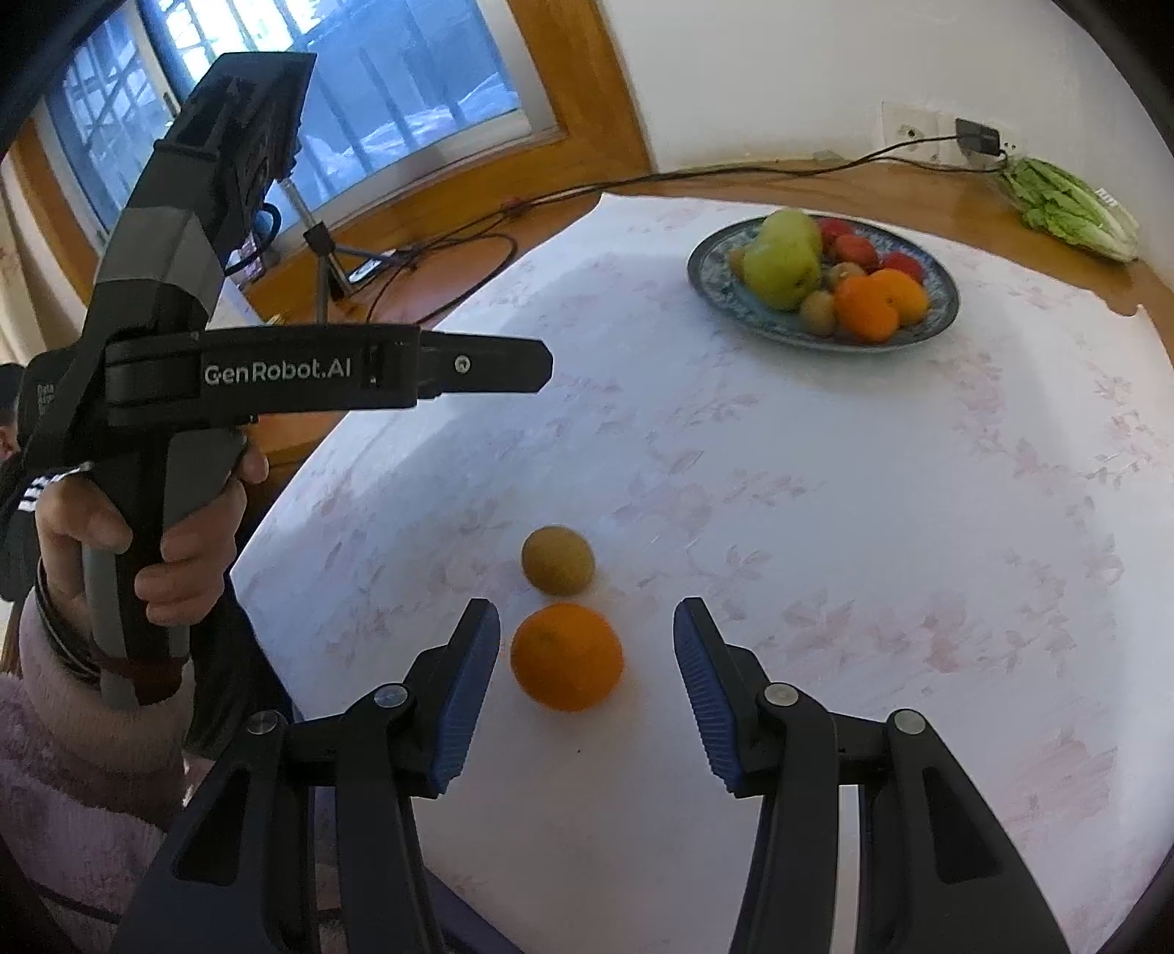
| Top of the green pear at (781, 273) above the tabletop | 4.6cm. |
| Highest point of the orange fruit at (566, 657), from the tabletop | 3.1cm. |
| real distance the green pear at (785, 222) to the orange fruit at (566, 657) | 26.3cm. |
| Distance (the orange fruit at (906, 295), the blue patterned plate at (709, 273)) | 12.6cm. |
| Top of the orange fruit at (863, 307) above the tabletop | 4.0cm. |
